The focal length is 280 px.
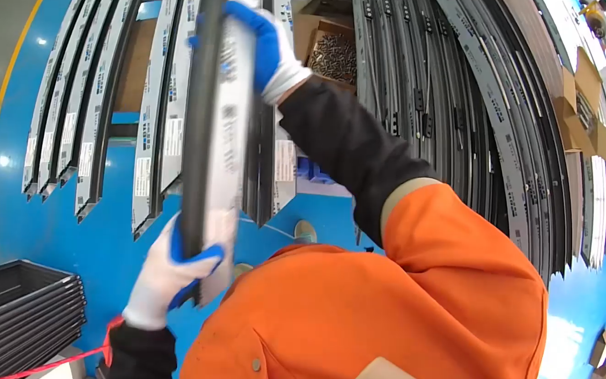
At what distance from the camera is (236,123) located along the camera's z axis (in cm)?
30.8

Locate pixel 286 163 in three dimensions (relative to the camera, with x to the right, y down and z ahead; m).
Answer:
(-0.028, -0.044, 0.470)

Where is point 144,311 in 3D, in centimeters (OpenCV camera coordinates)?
(-17.7, 14.2, 26.3)

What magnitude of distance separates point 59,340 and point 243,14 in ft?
5.771

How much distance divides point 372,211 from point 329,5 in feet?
3.251

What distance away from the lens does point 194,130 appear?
33.3 cm

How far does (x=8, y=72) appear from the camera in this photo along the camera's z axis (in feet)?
4.055

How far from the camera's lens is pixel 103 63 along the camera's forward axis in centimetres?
44.9

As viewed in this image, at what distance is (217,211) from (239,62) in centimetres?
17.8

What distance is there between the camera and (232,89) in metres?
0.300

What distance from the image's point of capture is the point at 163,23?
0.462 m

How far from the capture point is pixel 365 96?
1.579 ft

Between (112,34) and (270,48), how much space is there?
45.6 centimetres

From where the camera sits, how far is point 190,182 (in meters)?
0.334

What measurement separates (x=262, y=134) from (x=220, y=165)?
0.222m

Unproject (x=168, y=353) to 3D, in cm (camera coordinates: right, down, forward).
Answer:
(-15.0, 19.4, 26.0)

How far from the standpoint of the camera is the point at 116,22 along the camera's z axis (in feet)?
1.503

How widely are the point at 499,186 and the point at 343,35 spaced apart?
538mm
